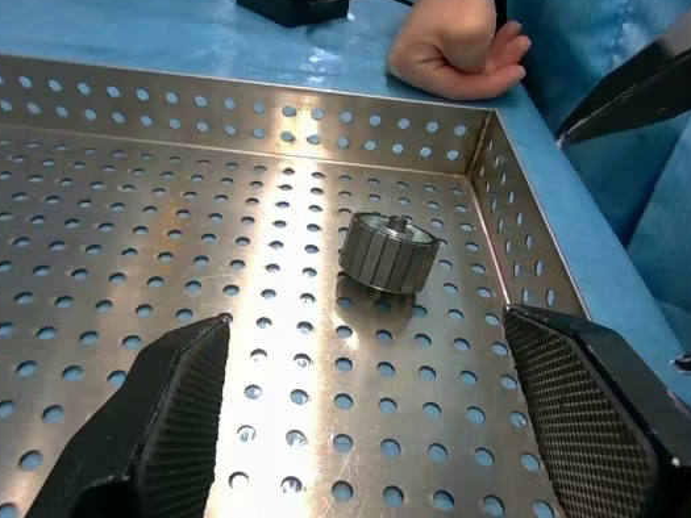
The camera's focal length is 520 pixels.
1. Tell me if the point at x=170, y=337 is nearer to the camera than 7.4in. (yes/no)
yes
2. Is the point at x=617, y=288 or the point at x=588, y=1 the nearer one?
That would be the point at x=617, y=288.
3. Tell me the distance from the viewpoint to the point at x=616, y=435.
2.7in or so.
